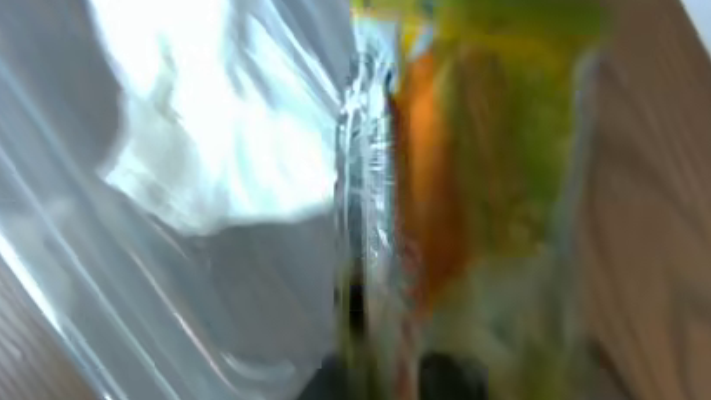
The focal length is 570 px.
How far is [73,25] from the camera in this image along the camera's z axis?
248 mm

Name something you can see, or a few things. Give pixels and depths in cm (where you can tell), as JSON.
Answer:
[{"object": "snack wrapper", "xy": [473, 199]}, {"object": "crumpled napkin", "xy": [197, 94], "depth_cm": 23.4}]

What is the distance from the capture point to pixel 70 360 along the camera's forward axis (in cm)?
25.3

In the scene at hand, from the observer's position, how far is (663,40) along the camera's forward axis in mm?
325

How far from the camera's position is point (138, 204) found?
0.25m

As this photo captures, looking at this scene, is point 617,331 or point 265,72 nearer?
point 265,72

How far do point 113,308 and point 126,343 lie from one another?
0.02 metres

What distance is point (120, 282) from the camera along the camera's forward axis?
0.26 meters

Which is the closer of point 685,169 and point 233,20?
point 233,20

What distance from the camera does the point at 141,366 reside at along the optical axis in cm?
26.0

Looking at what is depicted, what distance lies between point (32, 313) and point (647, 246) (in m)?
0.32

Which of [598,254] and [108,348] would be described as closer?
[108,348]

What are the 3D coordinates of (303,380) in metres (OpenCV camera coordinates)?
(-0.025, 0.087, 0.278)

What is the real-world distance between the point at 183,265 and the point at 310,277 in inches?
2.32

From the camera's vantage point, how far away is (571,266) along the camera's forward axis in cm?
31.4

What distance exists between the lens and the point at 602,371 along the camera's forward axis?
0.32 m

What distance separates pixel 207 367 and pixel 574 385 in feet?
0.65

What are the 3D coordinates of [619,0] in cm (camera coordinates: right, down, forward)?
(15.4, -11.6, 31.7)
